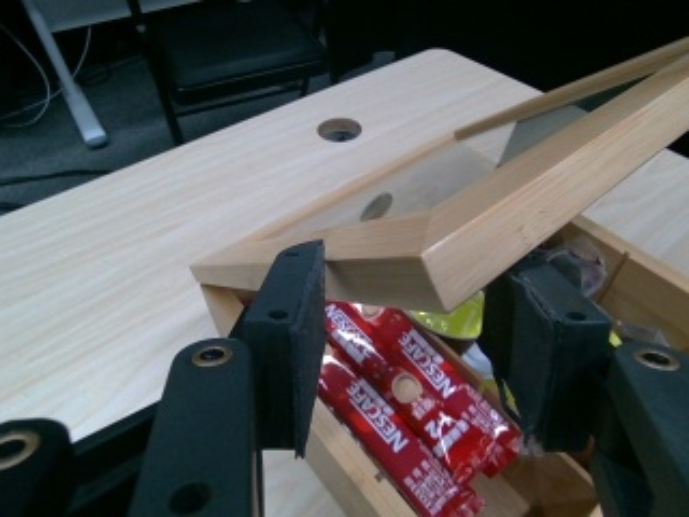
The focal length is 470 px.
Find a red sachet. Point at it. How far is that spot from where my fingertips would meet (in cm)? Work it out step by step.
Where the fingertips would meet: pixel (408, 289), depth ≈ 11.4 cm
Red sachet: pixel (420, 479), depth ≈ 20.5 cm
Ahead = object depth - fingertip depth = 20.5 - 11.4 = 9.1 cm
Right of the fingertips ≈ 1.4 cm
Down from the fingertips ≈ 9.0 cm
Distance = √(ahead² + right² + down²) = √(9.1² + 1.4² + 9.0²) = 12.9 cm
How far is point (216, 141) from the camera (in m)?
0.508
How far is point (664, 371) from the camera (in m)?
0.066
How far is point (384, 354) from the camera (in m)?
0.240
